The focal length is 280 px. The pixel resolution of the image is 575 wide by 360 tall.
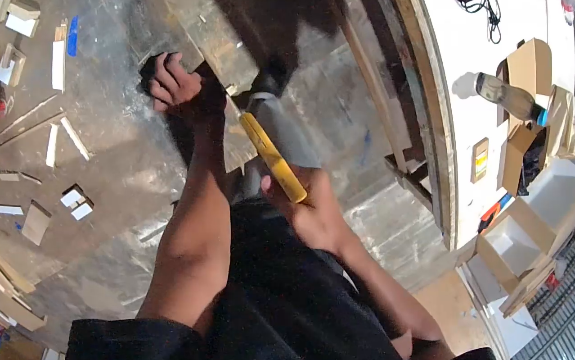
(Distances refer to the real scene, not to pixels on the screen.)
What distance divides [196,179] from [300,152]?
379 millimetres

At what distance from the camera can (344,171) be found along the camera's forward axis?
1.56m

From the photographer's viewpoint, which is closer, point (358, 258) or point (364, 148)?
point (358, 258)

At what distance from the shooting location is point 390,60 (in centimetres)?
132.0

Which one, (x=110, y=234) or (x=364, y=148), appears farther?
(x=364, y=148)

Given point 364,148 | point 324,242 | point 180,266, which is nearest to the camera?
point 180,266

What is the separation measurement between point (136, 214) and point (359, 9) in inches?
47.69

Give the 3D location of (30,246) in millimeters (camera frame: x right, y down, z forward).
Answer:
(-672, 196, 488)

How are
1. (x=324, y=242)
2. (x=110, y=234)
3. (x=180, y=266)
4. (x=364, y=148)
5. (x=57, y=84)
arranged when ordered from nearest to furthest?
(x=180, y=266), (x=324, y=242), (x=57, y=84), (x=110, y=234), (x=364, y=148)

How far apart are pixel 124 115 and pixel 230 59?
764mm

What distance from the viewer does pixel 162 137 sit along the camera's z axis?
48.5 centimetres

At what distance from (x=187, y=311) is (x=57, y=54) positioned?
0.48 metres

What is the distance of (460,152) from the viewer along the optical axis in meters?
0.76

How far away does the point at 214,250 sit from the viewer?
0.29 m

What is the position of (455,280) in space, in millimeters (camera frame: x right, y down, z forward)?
(1791, 1062, 2416)

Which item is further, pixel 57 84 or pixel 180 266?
pixel 57 84

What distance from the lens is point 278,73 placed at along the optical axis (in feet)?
3.94

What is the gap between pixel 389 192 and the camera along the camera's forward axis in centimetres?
170.8

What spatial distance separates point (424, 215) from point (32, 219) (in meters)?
2.24

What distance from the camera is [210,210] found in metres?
0.32

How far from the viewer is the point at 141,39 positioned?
38.1cm

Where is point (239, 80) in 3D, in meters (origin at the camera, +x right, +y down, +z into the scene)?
(-0.202, -0.432, 1.148)

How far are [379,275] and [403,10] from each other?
575mm
